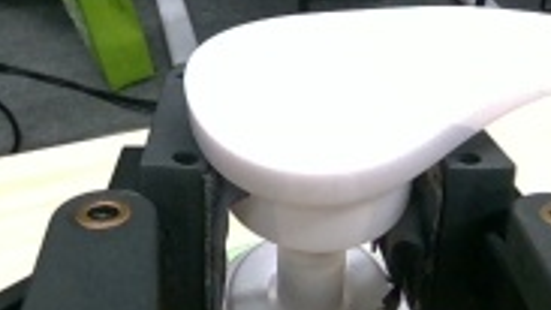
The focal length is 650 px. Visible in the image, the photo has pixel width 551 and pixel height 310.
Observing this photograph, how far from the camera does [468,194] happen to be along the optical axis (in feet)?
0.28

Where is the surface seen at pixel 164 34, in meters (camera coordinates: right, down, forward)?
(-0.265, -0.286, 1.516)

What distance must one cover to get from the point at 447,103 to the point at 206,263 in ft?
0.12

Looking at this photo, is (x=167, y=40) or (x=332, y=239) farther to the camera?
(x=167, y=40)

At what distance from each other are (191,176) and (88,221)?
0.01 m

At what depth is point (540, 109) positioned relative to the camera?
1.493ft

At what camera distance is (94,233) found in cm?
7.0

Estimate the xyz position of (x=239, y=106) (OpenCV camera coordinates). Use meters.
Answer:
(-0.005, -0.006, 0.083)

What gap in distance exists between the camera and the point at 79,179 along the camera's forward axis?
1.334 ft

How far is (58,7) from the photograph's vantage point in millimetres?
1637

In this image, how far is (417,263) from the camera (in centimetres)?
9.0

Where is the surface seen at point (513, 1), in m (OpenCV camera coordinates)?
(0.607, -0.395, 1.668)

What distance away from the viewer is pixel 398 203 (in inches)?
3.52

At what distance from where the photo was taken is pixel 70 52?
1.50 m

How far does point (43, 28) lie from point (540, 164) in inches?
55.49

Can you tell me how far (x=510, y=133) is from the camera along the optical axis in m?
0.44

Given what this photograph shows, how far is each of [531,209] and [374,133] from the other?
0.02 m
